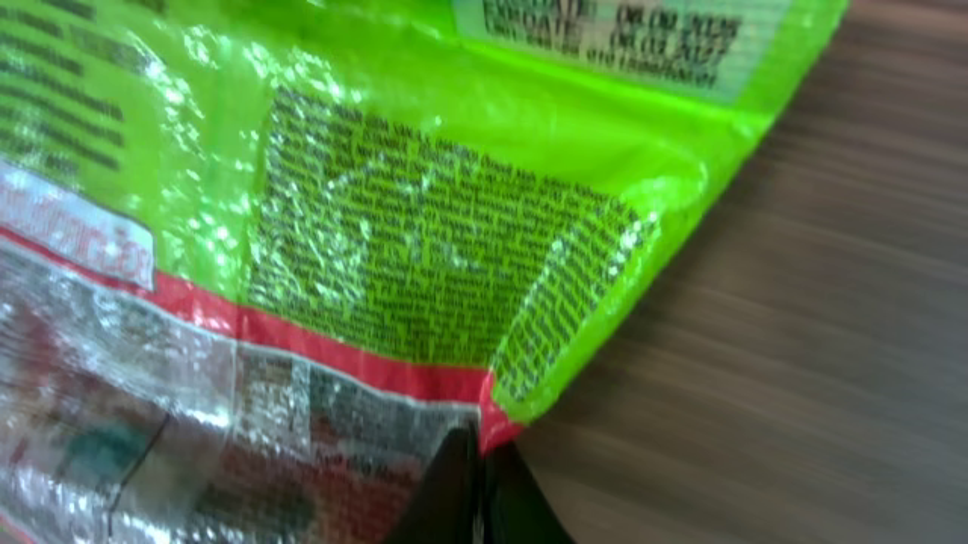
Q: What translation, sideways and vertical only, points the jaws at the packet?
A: 2.2 centimeters to the left, then 4.6 centimeters up
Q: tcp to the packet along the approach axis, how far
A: 1.4 centimeters
